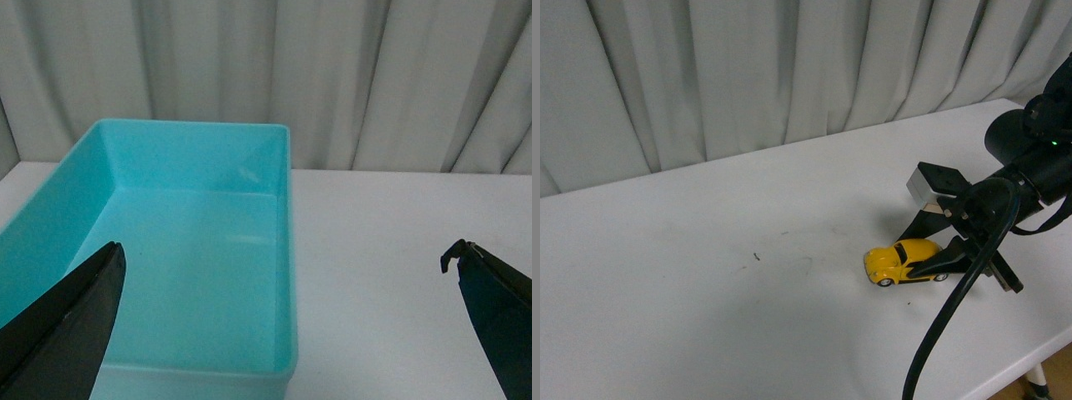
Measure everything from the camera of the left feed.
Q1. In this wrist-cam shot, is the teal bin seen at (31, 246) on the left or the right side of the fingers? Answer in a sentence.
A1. For alignment with the teal bin seen at (31, 246), the direction of travel is left.

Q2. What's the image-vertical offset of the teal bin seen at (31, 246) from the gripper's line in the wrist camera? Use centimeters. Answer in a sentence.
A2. From the hand camera's perspective, the teal bin seen at (31, 246) is offset from the gripper centerline by 18.3 centimetres down.

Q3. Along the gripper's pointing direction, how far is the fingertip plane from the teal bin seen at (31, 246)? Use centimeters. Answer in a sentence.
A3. Depth-wise, along the approach, the teal bin seen at (31, 246) lies in front of the fingers by 20.3 centimetres.

